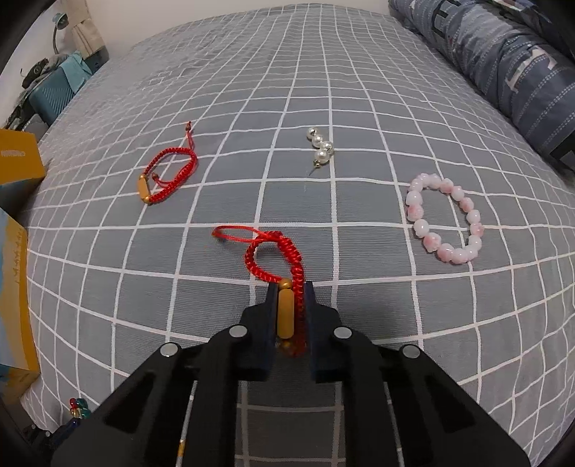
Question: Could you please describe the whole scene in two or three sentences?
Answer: Several pieces of jewellery, including red braided cords, a pink beaded bracelet and a small piece with pearly beads, are spread on a grey quilted cover with pale stitched lines. The dark jaws of a gripper reach in from the bottom, around one of the red cords. Part of a cardboard-coloured box is visible at the left edge, and a dark bluish patterned fabric is at the top right.

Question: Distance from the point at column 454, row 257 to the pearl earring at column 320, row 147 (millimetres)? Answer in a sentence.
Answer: The Euclidean distance from the pearl earring at column 320, row 147 to the point at column 454, row 257 measures 129 mm.

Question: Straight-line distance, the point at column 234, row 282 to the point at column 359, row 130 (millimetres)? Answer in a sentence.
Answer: A string stretched from the point at column 234, row 282 to the point at column 359, row 130 would measure 171 mm.

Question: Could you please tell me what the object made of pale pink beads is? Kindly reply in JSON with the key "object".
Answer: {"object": "beaded bracelet"}

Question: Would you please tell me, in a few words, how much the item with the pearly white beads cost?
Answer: The photo can't show its price.

